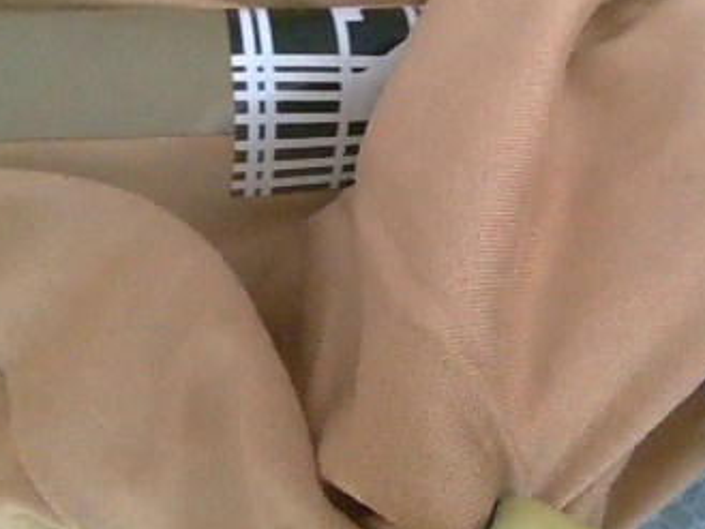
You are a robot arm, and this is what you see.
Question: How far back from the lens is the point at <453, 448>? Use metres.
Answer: About 0.092 m

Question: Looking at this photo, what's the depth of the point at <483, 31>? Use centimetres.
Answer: About 11.7 cm

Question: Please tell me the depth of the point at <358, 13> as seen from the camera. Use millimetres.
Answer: About 151 mm

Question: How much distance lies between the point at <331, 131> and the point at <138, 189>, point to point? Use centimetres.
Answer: About 3.3 cm

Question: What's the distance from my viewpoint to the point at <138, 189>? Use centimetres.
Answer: About 14.4 cm

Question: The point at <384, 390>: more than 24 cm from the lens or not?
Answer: No

